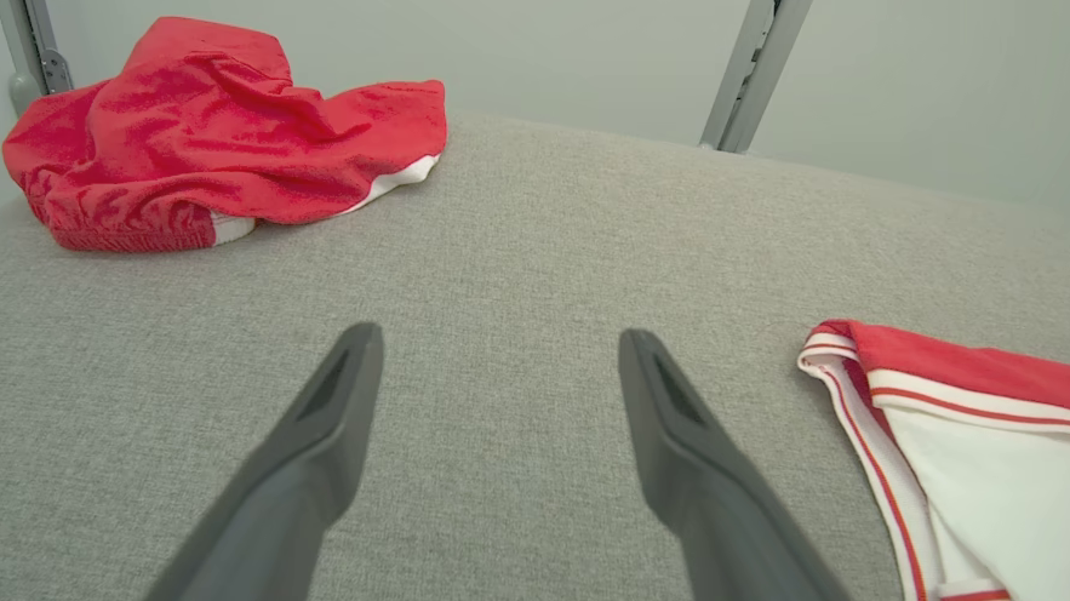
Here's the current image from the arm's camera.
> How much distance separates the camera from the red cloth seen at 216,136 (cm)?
34.1 cm.
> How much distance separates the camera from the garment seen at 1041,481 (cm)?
23.4 cm.
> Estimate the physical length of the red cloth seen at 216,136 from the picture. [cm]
27.2 cm.
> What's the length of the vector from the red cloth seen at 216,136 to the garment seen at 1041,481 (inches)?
17.1 in.
